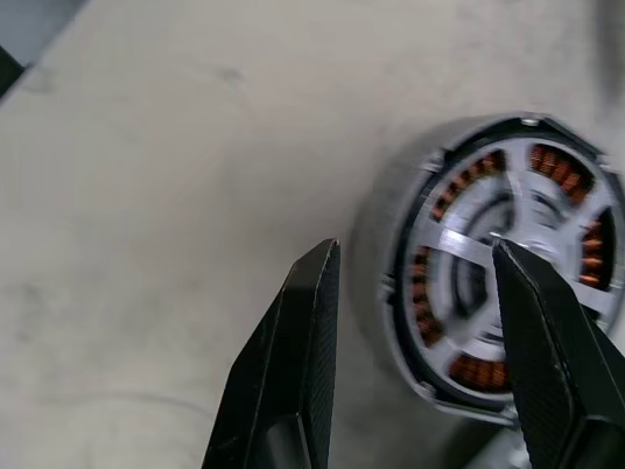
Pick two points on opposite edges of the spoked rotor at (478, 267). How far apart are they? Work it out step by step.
Physical size ≈ 8.4 cm
Edges: (389, 351), (601, 153)
Size in pixels = √((601 - 389)² + (351 - 153)²) = 290 px
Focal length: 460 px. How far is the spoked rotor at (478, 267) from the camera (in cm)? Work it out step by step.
Depth = focal length × physical size / size in pixels = 460 × 8.4 / 290 = 13.3 cm
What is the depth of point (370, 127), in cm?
13.9
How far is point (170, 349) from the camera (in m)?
0.120
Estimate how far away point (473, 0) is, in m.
0.152
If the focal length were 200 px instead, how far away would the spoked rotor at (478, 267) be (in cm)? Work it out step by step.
Depth = focal length × physical size / size in pixels = 200 × 8.4 / 290 = 5.8 cm
